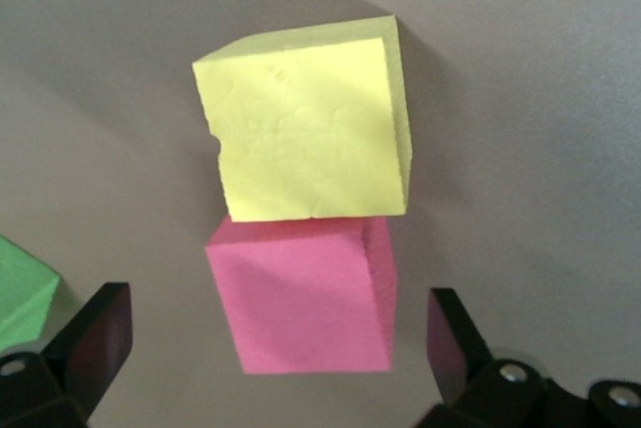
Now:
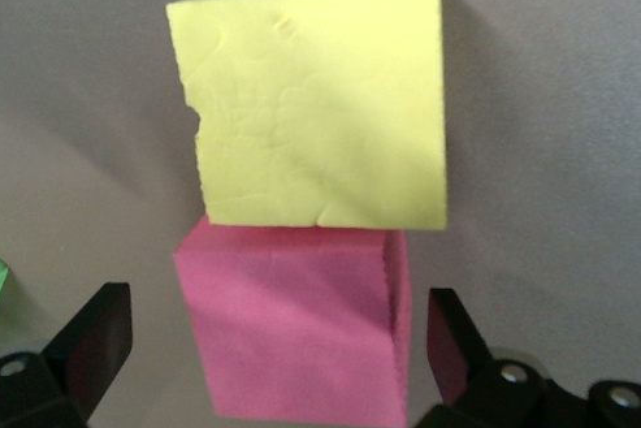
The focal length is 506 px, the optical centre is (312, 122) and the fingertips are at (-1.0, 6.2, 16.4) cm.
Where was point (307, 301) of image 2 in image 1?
[308, 277]
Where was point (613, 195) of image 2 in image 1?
[547, 182]
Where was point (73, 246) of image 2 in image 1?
[115, 251]
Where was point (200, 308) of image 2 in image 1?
[228, 288]
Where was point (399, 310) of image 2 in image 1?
[380, 280]
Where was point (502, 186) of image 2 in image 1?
[460, 179]
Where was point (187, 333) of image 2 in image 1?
[219, 308]
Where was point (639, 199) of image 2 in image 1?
[567, 184]
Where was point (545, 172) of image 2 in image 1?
[492, 166]
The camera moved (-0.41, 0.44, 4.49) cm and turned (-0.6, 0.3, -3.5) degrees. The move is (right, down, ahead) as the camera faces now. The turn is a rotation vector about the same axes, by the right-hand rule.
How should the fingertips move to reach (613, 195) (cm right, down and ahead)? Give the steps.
In image 1: (547, 182)
Lens distortion: small
With the camera's turn undone = (547, 182) rotated by (0.6, -0.3, 3.5) degrees = (540, 191)
Disparity in x = 540 - 613 = -73 px
Pixels from centre = 540 - 312 = 228 px
Depth = (focal length * move right - pixels from centre * move ahead) / disparity = (506 * (-0.41) - 228 * 4.49) / (-73) = (-207.46 - 1023.72) / (-73) = -1231.18 / (-73) = 16.9 cm
Right of the camera = (x - centre x) * depth / focal length = (613 - 312) * 16.9 / 506 = 10.1 cm
Down from the camera = (y - centre y) * depth / focal length = (195 - 122) * 16.9 / 506 = 2.4 cm
From the fingertips = (right, down, depth) - fingertips = (10.1, 2.4, 16.9) - (-1.0, 6.2, 16.4) = (11.1, -3.8, 0.5) cm
Would closing now pinch that exact spot? no
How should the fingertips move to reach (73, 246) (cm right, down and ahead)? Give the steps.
In image 1: (115, 251)
Lens distortion: small
With the camera's turn undone = (115, 251) rotated by (0.6, -0.3, 3.5) degrees = (105, 233)
Disparity in x = 105 - 73 = 32 px
Pixels from centre = 105 - 312 = -207 px
Depth = (focal length * move right - pixels from centre * move ahead) / disparity = (506 * (-0.41) - (-207) * 4.49) / 32 = (-207.46 - (-929.43)) / 32 = 721.97 / 32 = 22.6 cm
Right of the camera = (x - centre x) * depth / focal length = (73 - 312) * 22.6 / 506 = -10.7 cm
Down from the camera = (y - centre y) * depth / focal length = (246 - 122) * 22.6 / 506 = 5.5 cm
From the fingertips = (right, down, depth) - fingertips = (-10.7, 5.5, 22.6) - (-1.0, 6.2, 16.4) = (-9.7, -0.7, 6.2) cm
Would closing now pinch that exact spot? no
